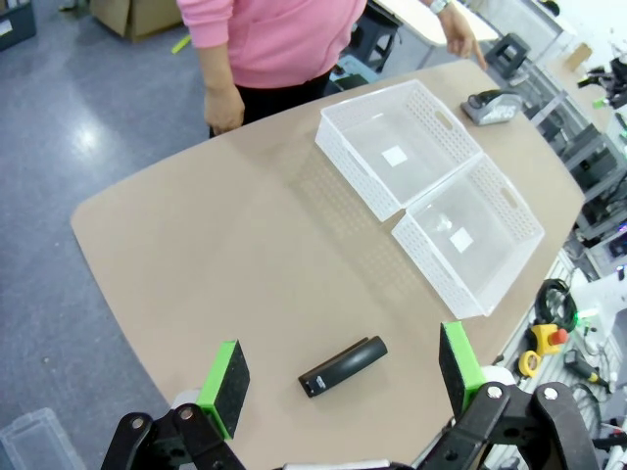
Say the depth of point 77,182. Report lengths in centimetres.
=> 135.2 cm
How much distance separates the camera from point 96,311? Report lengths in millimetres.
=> 1178 mm
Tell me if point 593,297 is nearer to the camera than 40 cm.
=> No
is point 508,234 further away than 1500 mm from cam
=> No
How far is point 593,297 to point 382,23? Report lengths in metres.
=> 1.651 m
